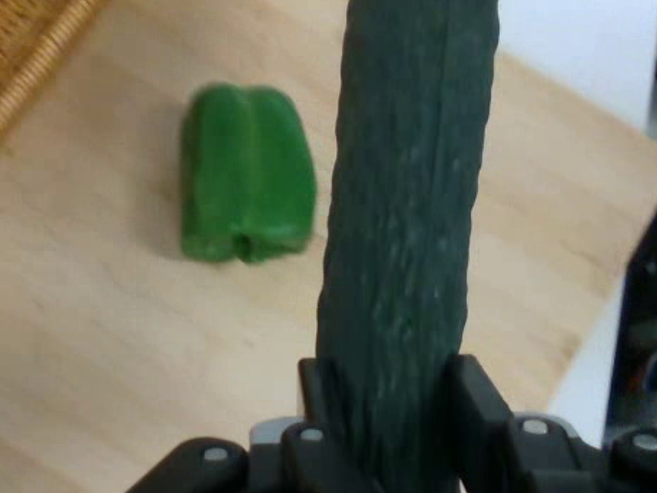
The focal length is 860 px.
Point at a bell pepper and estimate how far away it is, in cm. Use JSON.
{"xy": [248, 185], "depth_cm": 38.5}
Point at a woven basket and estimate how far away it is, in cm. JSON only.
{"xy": [10, 20], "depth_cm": 44.9}
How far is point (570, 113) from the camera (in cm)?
47.1
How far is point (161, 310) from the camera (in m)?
0.436
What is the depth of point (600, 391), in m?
0.458
